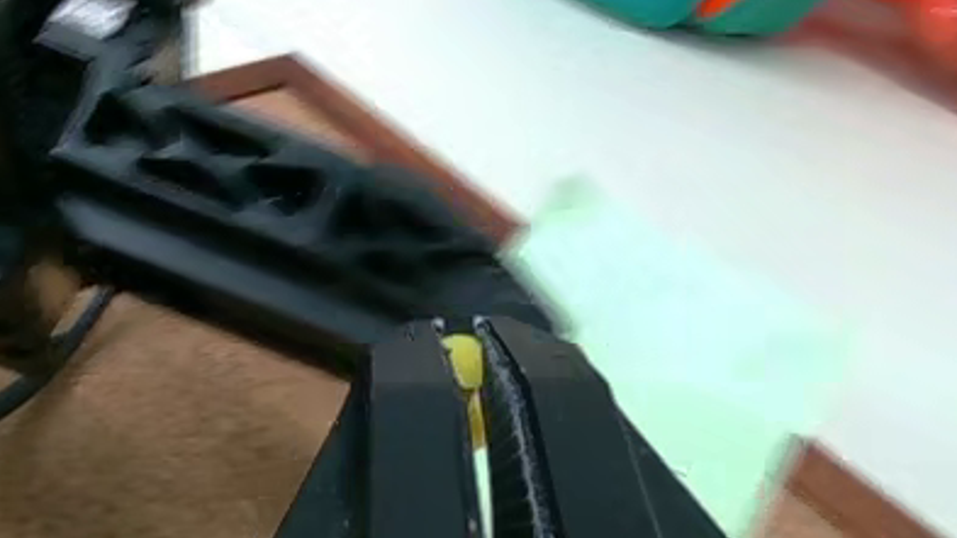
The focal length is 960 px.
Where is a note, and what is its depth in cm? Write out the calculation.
Pixel: (666, 349)
Edge pixels: (521, 279), (797, 440)
Apparent span = √((797 - 521)² + (440 - 279)²) = 320 px
Actual span ≈ 5.0 cm
Distance from the camera = focal length · actual span / apparent span = 960 · 5.0 / 320 = 15.0 cm
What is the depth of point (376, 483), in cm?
6.8
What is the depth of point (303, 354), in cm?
14.3
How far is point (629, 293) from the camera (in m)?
0.148
